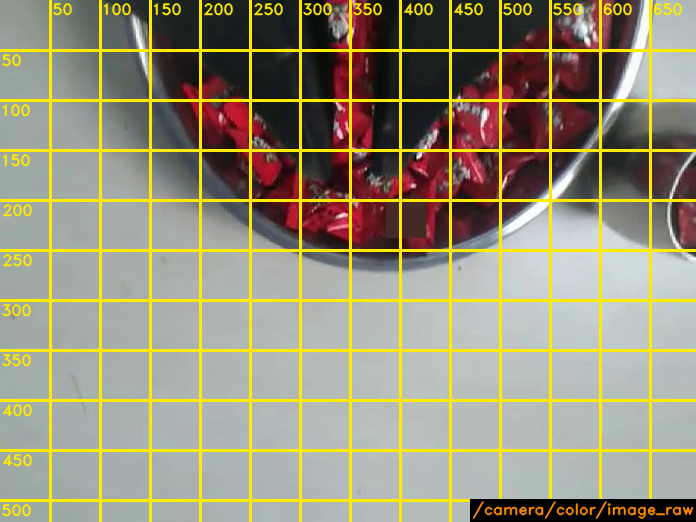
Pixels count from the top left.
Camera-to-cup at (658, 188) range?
Roughly 25.0 cm

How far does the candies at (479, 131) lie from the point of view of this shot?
Roughly 26.5 cm

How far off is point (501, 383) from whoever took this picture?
Roughly 36.3 cm

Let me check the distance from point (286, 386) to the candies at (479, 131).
Roughly 18.7 cm

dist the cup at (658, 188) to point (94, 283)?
Roughly 28.5 cm

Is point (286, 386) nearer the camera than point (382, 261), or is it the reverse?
Point (382, 261)

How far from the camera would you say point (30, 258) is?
Roughly 27.8 cm

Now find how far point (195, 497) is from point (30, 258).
Roughly 18.1 cm

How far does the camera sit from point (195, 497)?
Roughly 35.3 cm

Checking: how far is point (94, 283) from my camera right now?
Roughly 28.9 cm

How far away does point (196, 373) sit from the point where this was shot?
Roughly 32.0 cm

